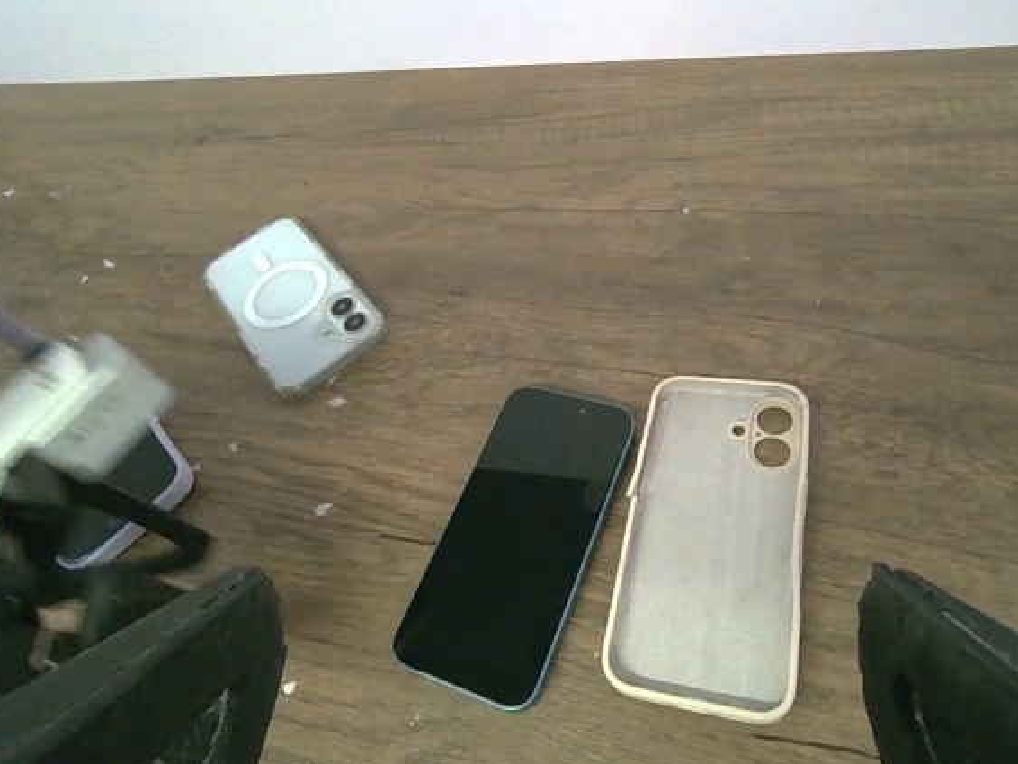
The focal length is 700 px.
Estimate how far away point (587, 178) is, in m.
0.473
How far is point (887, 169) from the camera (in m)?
0.425
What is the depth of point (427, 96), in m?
0.571
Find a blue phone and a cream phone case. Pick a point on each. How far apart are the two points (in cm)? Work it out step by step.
Blue phone: pixel (493, 601), depth ≈ 31.2 cm
Cream phone case: pixel (700, 640), depth ≈ 28.7 cm
Offset across the image ≈ 8.8 cm
Depth offset = 31.2 - 28.7 = 2.5 cm
Total distance = sqrt(offset across the image^2 + depth offset^2) = sqrt(8.8^2 + 2.5^2) = 9.1 cm
